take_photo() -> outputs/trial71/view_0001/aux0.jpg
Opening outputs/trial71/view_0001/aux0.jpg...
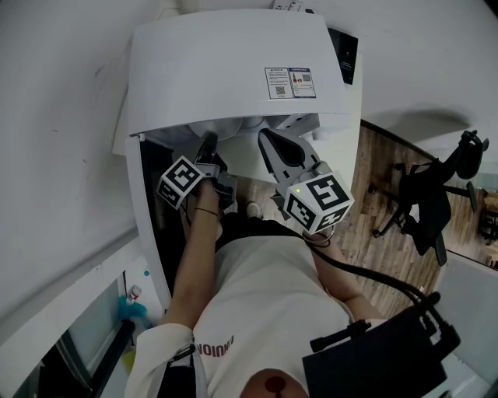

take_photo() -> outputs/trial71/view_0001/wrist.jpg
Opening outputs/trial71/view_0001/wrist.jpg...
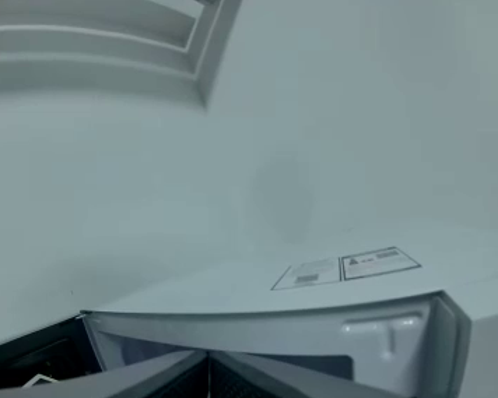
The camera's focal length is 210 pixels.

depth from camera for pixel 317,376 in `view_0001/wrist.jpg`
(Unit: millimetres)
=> 67
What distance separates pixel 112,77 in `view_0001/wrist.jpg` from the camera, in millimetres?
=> 567
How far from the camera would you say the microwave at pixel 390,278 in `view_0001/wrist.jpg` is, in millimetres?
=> 96
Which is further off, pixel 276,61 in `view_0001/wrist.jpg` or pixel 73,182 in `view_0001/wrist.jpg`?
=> pixel 276,61 in `view_0001/wrist.jpg`
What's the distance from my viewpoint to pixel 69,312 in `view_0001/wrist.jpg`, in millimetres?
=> 290
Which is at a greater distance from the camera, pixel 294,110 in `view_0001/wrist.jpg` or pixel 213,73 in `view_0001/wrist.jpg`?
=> pixel 213,73 in `view_0001/wrist.jpg`
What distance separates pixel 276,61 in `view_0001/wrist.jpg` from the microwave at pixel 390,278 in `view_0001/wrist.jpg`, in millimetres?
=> 654
